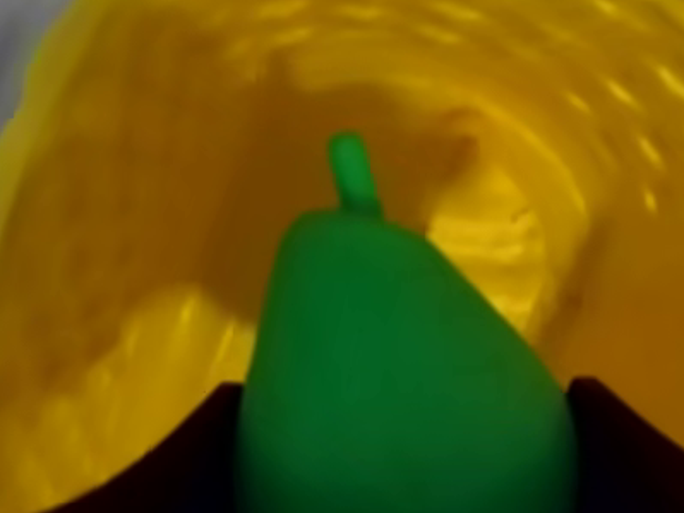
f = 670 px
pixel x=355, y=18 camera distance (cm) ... 17.3
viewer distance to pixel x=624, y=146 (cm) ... 18.2
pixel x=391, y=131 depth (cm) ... 19.5
